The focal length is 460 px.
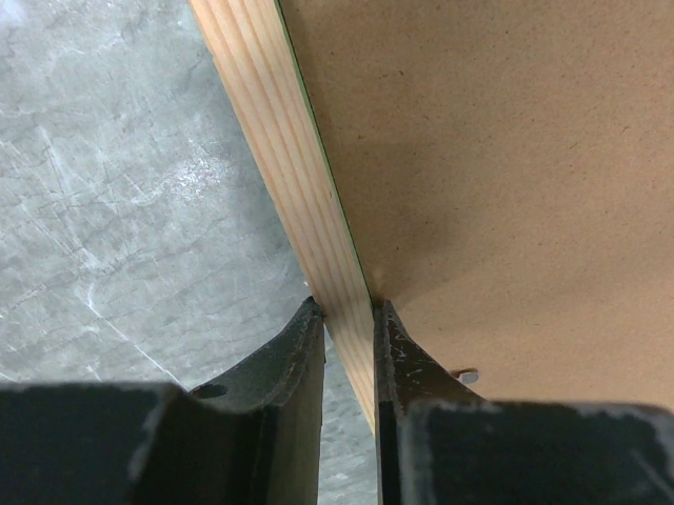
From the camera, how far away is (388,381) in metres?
0.082

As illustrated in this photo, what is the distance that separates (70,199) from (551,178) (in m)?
0.133

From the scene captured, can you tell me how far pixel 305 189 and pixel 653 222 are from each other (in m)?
0.112

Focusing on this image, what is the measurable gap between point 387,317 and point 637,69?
8.9 cm

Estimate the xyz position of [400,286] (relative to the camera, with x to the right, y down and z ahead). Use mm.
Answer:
(21, 11, 148)

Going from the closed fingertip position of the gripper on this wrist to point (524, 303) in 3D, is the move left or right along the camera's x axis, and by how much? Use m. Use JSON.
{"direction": "right", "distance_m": 0.061}

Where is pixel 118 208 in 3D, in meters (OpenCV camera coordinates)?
(-0.060, -0.012, 0.131)

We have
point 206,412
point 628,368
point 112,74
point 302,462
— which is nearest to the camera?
point 206,412

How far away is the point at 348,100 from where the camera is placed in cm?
10.8

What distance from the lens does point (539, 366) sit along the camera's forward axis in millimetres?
183

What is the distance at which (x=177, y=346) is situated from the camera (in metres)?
0.168

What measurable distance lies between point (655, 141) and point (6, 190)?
17.6 cm

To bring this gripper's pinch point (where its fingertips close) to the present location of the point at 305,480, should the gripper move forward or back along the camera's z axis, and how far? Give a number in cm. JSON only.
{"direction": "back", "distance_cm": 5.9}

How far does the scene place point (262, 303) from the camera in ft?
0.520

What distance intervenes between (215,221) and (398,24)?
7.4 centimetres

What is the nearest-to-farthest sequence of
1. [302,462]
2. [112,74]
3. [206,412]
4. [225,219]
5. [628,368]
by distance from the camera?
[206,412], [302,462], [112,74], [225,219], [628,368]

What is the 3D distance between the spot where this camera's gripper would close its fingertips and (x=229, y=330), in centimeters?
4.8

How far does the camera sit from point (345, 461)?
0.234m

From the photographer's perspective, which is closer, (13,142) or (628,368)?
(13,142)

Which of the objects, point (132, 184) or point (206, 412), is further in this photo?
point (132, 184)

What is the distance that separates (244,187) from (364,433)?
14.3 centimetres

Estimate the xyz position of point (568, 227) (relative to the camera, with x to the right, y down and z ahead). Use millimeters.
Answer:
(72, -8, 136)

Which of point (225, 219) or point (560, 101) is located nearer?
point (560, 101)

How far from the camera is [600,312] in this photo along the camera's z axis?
0.164 m

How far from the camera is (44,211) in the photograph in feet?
0.426

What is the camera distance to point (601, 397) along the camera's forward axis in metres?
0.201

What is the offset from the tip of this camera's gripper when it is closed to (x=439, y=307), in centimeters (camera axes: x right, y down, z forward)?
(3.0, 0.1, 0.6)
